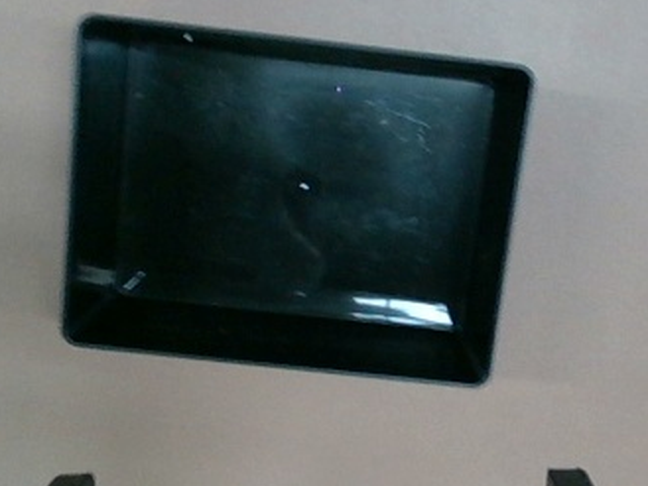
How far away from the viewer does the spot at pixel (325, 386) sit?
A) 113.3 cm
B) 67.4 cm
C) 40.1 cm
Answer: B
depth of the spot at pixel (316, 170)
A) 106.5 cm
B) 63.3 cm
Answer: B
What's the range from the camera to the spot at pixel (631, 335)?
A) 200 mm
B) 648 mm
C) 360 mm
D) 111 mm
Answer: B
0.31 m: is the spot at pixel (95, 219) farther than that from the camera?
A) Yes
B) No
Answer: A
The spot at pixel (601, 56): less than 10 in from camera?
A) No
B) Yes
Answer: A
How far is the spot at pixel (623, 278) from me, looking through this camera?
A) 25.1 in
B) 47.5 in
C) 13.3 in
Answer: A
